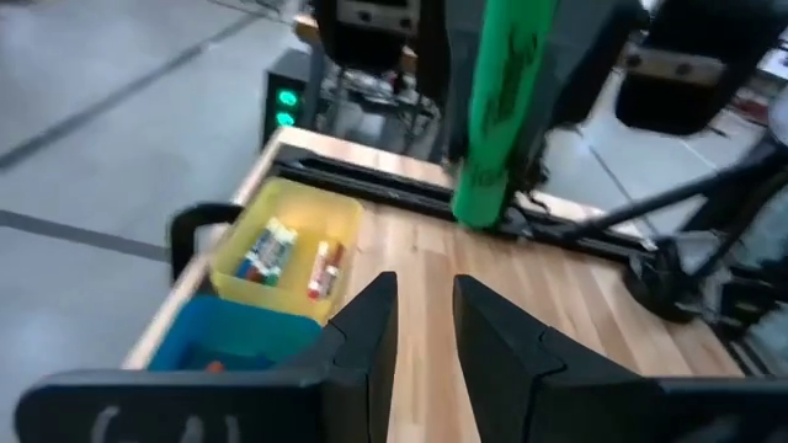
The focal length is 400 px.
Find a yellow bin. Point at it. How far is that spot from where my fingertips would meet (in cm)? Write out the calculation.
Where the fingertips would meet: pixel (433, 295), depth ~ 11.0 cm
Yellow bin: pixel (315, 211), depth ~ 55.9 cm
Ahead = object depth - fingertip depth = 55.9 - 11.0 = 44.9 cm
Right of the fingertips ~ -12.3 cm
Down from the fingertips ~ -3.9 cm
Distance = sqrt(ahead**2 + right**2 + down**2) = sqrt(44.9**2 + (-12.3)**2 + (-3.9)**2) = 46.7 cm
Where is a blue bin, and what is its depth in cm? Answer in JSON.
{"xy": [237, 334], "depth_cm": 37.9}
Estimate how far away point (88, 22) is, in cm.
315.4
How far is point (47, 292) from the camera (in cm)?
129.4
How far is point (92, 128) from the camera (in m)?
2.084
